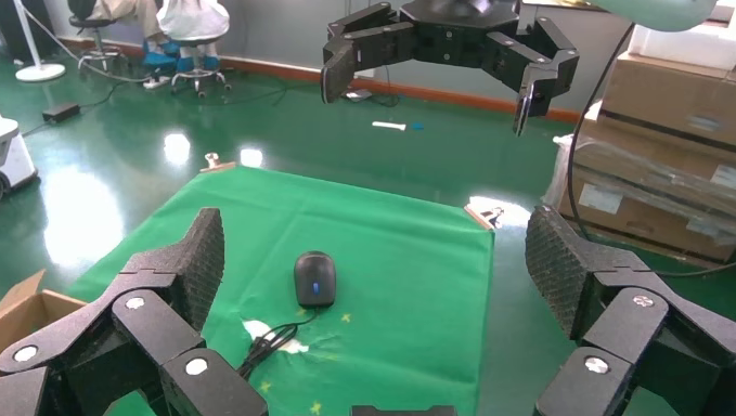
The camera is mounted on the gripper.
What's the depth of the mouse at (313,278) in this frame? No need to be exact.
The camera depth at the mouse at (313,278) is 67 centimetres.
Does pixel (331,379) fall at a range of less than 40 centimetres from the camera? Yes or no?
no
Relative to the camera, is pixel (383,369) nearer than pixel (281,259)? Yes or no?
yes
